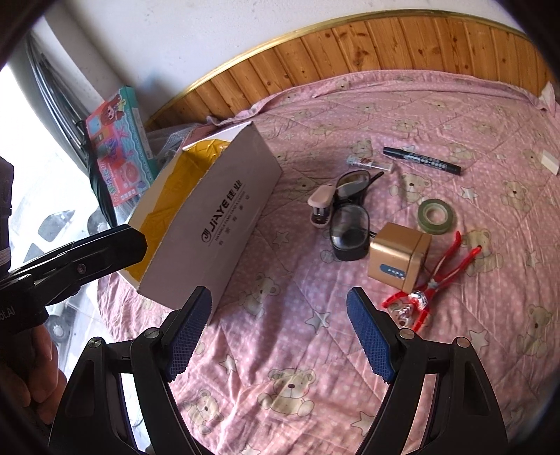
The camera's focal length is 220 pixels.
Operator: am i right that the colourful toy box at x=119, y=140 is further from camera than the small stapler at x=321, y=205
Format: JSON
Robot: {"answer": true}
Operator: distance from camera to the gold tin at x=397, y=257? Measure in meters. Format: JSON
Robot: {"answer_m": 0.16}
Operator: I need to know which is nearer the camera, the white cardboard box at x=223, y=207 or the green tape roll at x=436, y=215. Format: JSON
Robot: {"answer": "green tape roll"}
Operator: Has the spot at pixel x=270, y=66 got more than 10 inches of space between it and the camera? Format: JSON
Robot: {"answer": true}
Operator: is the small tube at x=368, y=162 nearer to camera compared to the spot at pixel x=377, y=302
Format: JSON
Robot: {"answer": false}
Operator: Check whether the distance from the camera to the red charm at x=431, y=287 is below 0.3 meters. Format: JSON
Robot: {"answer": true}
